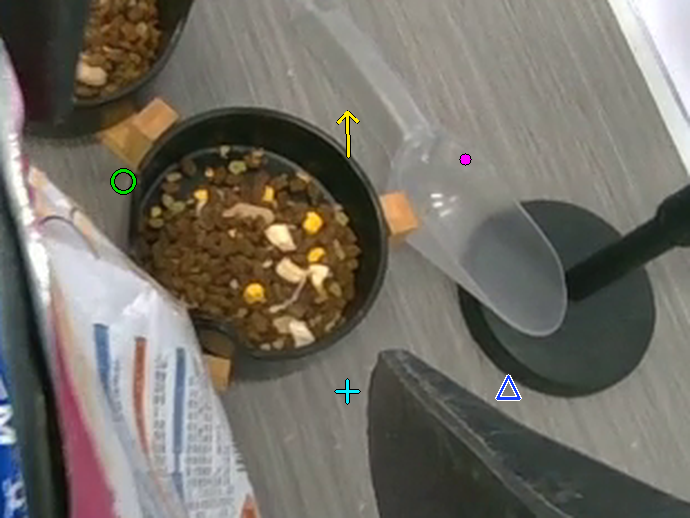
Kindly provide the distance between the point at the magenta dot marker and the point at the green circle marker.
0.185 m
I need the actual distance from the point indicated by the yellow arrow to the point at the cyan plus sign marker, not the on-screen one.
0.162 m
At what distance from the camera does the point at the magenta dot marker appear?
0.542 m
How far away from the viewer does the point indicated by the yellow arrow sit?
0.562 m
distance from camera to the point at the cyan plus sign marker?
0.502 m
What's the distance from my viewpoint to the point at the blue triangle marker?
0.536 m
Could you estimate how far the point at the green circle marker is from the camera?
0.496 m
